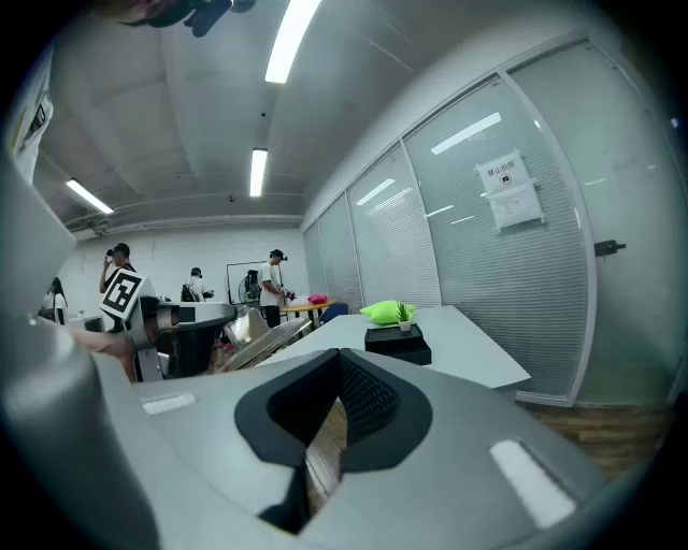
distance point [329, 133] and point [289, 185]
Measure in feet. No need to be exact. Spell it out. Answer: Five feet
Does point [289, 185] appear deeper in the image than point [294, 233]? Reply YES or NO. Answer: NO
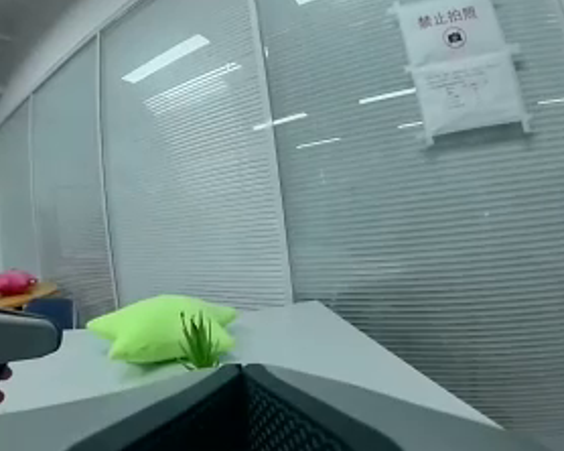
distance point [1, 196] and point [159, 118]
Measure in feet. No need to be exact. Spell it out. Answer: Eight feet
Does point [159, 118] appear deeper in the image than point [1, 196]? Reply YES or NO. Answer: NO
